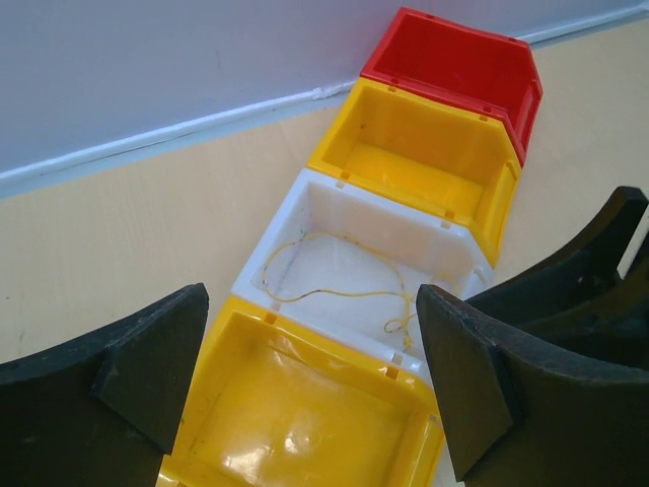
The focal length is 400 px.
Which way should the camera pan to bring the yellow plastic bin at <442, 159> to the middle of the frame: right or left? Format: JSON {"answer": "right"}
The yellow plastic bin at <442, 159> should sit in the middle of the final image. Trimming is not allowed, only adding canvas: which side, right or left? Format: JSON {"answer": "right"}
